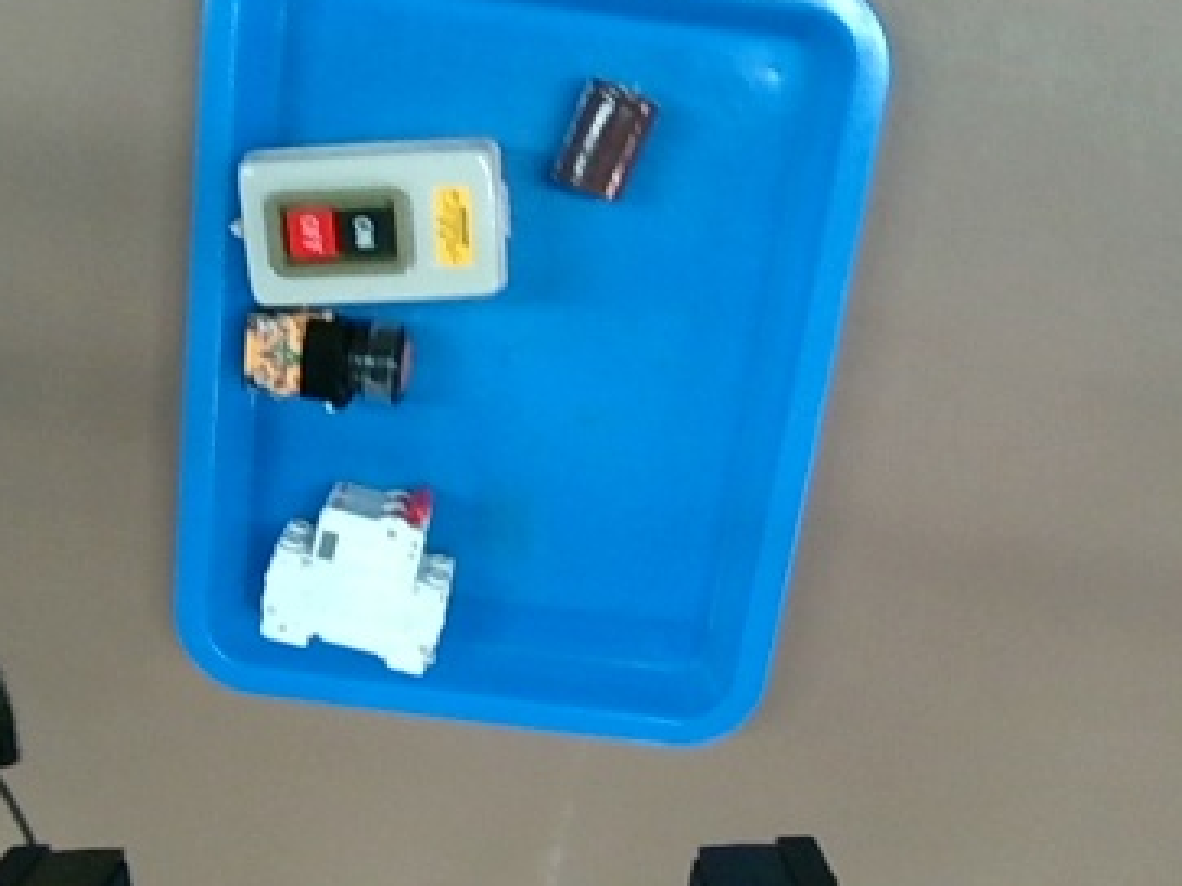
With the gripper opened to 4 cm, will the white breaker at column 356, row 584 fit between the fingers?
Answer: no
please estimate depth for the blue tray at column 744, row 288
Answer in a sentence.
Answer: In this image, the depth of the blue tray at column 744, row 288 is roughly 53.1 cm.
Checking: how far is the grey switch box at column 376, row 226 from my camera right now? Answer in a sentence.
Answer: The grey switch box at column 376, row 226 has a depth from the camera of 47.7 cm.
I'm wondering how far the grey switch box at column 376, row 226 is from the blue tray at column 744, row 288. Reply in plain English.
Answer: Straight-line distance, the blue tray at column 744, row 288 to the grey switch box at column 376, row 226: 16.0 cm.
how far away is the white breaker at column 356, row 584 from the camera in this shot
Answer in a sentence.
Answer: In this image, the depth of the white breaker at column 356, row 584 is roughly 54.1 cm.
